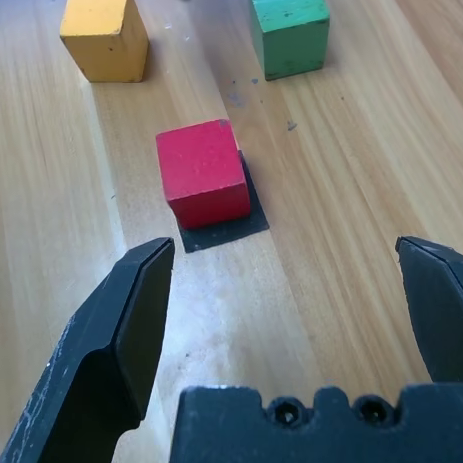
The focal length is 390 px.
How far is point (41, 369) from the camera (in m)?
0.214
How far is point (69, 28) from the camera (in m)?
0.247
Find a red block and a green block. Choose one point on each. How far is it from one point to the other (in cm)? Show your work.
Red block: at (200, 161), depth ≈ 20.5 cm
Green block: at (291, 26), depth ≈ 22.7 cm
Difference across the image ≈ 9.7 cm
Depth difference = 22.7 − 20.5 = 2.2 cm
Distance = √(difference across the image² + depth difference²) = √(9.7² + 2.2²) = 9.9 cm
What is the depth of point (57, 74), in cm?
28.5
